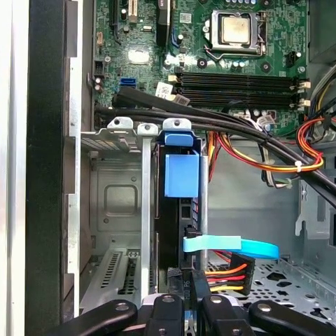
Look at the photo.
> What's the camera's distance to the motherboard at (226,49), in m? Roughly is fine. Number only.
0.31
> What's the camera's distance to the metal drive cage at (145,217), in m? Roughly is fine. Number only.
0.17
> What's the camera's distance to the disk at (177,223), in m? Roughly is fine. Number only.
0.17
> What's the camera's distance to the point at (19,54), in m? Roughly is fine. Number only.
0.31
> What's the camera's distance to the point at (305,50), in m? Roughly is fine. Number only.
0.33
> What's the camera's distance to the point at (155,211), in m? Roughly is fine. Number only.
0.17
